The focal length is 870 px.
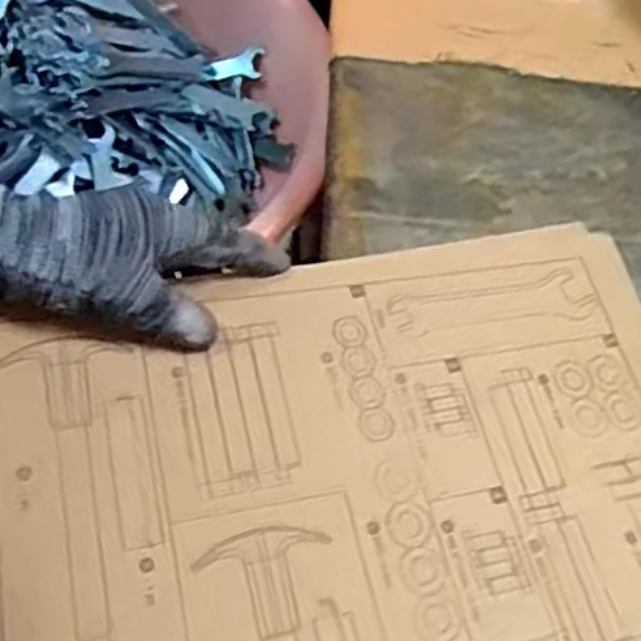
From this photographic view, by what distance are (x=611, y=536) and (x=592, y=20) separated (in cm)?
35.8

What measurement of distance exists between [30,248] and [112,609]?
149 mm

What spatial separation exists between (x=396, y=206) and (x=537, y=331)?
0.108 m

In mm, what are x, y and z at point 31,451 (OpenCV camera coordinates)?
(-122, 54, 372)

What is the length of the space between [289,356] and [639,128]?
29.4cm

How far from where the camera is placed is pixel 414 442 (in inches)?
16.51

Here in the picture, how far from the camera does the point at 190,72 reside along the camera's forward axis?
28.75 inches

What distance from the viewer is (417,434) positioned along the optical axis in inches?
16.61

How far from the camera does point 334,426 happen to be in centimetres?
41.5

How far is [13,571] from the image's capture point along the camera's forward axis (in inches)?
13.85

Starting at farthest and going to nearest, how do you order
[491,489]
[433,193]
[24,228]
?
[433,193] → [491,489] → [24,228]

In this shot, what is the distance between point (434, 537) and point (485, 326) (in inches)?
4.57

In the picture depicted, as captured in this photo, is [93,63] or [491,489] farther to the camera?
[93,63]

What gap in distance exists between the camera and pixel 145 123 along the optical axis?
70.7cm

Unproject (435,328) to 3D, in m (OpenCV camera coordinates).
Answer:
(0.059, 0.003, 0.452)

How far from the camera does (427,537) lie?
1.314 feet

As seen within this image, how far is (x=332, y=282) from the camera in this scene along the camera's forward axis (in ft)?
1.470

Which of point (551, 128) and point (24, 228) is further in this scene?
point (551, 128)

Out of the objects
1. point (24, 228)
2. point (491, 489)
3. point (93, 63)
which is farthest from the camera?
point (93, 63)

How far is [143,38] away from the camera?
727 mm

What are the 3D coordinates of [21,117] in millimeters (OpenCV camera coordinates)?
(-222, -151, 630)

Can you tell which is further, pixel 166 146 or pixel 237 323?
pixel 166 146

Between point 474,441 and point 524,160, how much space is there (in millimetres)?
193
